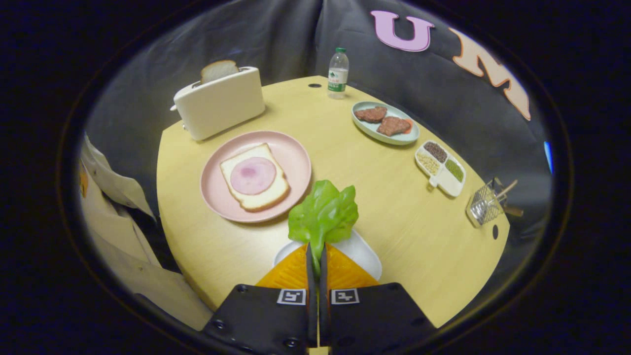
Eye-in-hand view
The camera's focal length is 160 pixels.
- Between the lettuce @ (324, 213) and pixel (357, 136), which is at greater depth?
- pixel (357, 136)
- Between pixel (266, 85) and pixel (244, 79), which is at greater depth?
- pixel (266, 85)
- Between pixel (388, 180) and pixel (266, 96), which is at greater depth?
- pixel (266, 96)
